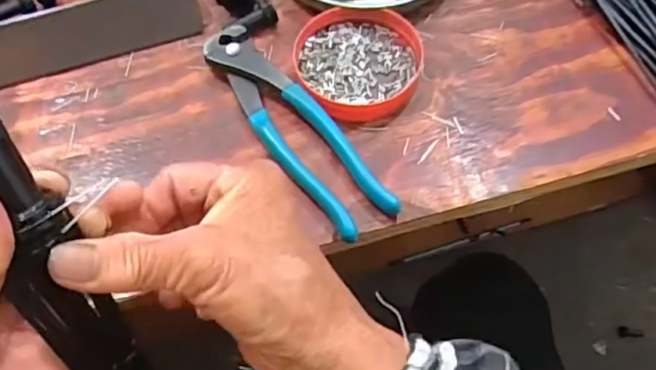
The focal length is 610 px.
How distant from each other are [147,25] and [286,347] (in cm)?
27.4

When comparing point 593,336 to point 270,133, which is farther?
point 593,336

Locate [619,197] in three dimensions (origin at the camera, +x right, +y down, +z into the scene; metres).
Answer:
(0.548, 0.023, 1.166)

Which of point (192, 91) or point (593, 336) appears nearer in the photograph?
point (192, 91)

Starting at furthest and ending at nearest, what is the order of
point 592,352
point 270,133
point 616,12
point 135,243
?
point 592,352
point 616,12
point 270,133
point 135,243

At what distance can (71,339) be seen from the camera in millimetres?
254

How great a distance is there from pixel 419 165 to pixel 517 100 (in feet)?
0.261

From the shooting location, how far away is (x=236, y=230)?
0.796 ft

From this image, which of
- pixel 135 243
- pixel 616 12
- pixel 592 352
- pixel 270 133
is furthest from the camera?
pixel 592 352

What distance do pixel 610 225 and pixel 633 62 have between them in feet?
2.763

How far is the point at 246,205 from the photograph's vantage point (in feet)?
0.831

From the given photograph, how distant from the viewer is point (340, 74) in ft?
1.291

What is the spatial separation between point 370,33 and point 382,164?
0.101 m

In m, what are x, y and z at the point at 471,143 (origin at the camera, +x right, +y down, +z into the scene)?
(0.087, -0.025, 0.375)

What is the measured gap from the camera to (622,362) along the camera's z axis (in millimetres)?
1060

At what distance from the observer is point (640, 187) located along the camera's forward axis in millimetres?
1155

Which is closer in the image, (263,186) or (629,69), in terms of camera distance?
(263,186)

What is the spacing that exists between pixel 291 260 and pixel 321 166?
0.134 meters

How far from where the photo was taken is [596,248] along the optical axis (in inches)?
44.99

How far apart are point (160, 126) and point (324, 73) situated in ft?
0.359

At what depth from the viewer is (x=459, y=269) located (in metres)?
0.583

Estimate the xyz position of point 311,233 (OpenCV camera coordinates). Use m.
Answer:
(-0.010, 0.027, 0.342)

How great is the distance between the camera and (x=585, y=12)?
419 mm
